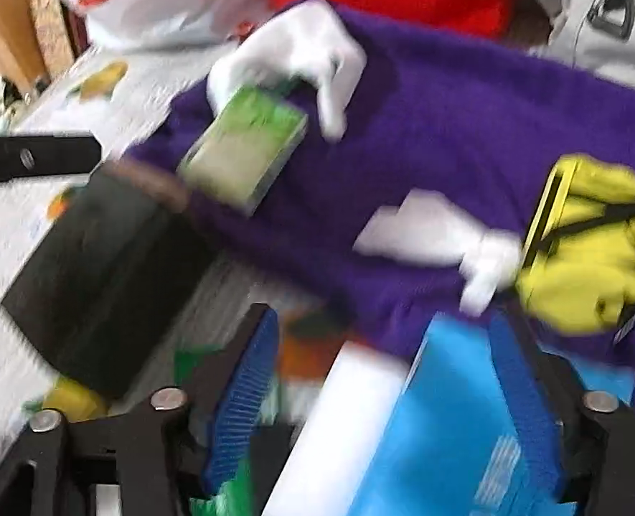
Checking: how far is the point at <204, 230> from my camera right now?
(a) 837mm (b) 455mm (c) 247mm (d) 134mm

(c) 247mm

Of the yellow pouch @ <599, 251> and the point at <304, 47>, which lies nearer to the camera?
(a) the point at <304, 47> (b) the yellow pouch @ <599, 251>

(b) the yellow pouch @ <599, 251>

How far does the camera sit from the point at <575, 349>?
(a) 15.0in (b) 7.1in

(b) 7.1in

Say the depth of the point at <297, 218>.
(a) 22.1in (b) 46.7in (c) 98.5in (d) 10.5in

(d) 10.5in

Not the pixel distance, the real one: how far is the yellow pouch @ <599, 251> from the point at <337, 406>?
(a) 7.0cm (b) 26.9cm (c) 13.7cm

(c) 13.7cm

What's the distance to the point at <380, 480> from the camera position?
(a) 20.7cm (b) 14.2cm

(b) 14.2cm

